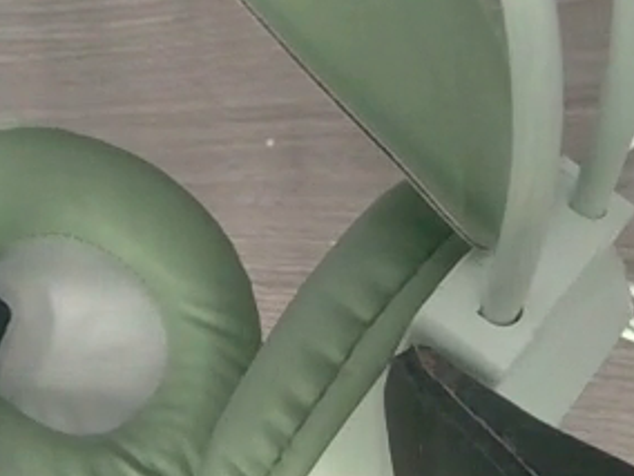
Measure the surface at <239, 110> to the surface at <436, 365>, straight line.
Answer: Around 10.2 inches.
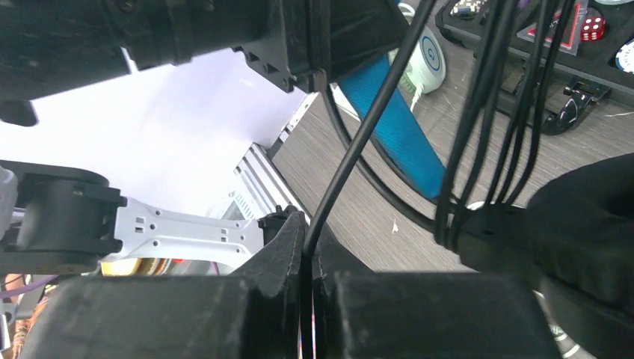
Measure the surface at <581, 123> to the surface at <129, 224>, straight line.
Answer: Around 20.9 inches.
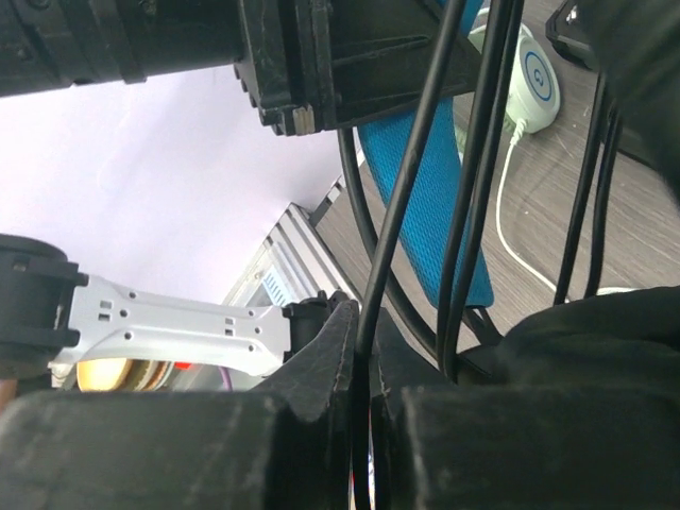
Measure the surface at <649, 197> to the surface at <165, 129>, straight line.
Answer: Around 22.5 inches.
